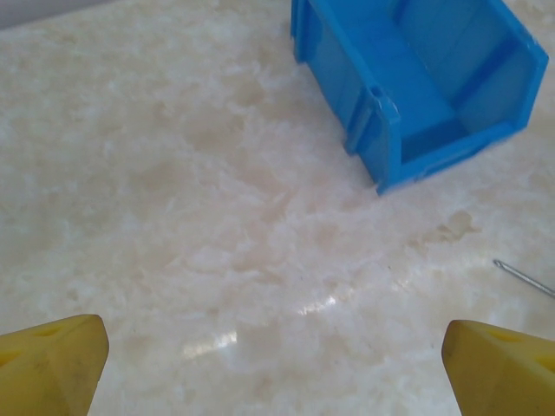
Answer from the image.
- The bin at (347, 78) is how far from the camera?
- ~0.32m
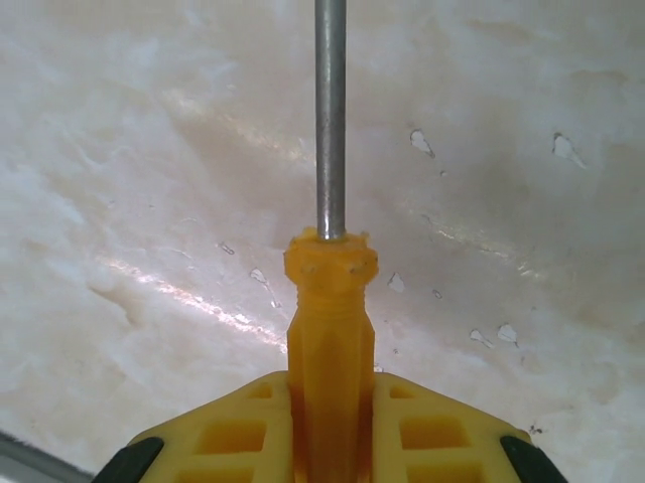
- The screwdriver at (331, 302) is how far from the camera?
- ~0.07m
